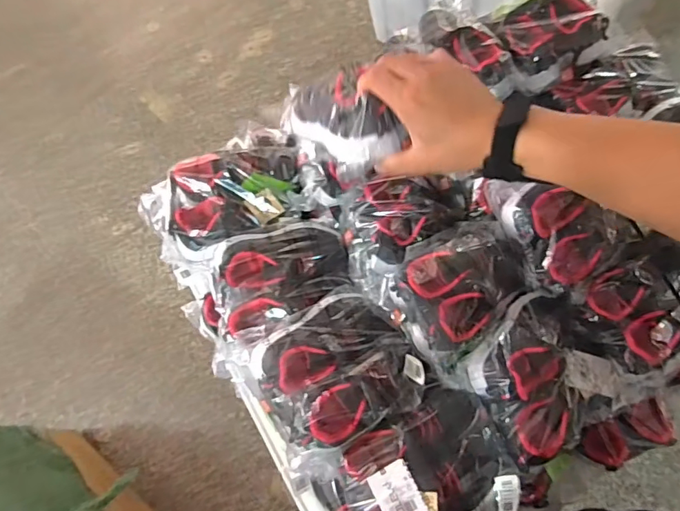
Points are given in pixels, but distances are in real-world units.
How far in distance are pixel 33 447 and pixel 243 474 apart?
0.520 meters

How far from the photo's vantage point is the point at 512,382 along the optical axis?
0.572 metres

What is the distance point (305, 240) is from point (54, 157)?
5.514 feet

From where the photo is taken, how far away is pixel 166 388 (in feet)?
5.240

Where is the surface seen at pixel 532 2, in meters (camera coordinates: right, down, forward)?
(0.298, -0.390, 0.752)

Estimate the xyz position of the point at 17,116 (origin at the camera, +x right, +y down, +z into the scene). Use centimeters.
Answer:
(-129.7, -56.0, 215.9)

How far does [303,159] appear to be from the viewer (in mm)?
784

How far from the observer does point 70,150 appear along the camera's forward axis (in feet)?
6.595

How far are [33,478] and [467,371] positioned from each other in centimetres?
100.2

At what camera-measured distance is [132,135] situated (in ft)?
6.555

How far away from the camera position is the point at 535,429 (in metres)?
0.582

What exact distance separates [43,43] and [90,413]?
5.587ft

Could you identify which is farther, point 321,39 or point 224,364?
point 321,39

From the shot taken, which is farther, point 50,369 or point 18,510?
point 50,369

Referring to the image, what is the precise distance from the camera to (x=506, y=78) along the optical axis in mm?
730

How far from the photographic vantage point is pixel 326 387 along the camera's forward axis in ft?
1.937

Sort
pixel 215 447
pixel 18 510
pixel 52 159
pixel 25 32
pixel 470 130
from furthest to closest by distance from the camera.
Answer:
pixel 25 32, pixel 52 159, pixel 215 447, pixel 18 510, pixel 470 130

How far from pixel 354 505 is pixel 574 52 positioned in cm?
68.6

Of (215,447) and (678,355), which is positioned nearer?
(678,355)

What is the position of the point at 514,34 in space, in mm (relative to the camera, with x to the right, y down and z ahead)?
(260, -326, 724)

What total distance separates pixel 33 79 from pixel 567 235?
7.829 feet

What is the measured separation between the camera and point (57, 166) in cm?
199.1

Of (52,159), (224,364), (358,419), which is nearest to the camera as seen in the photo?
(358,419)
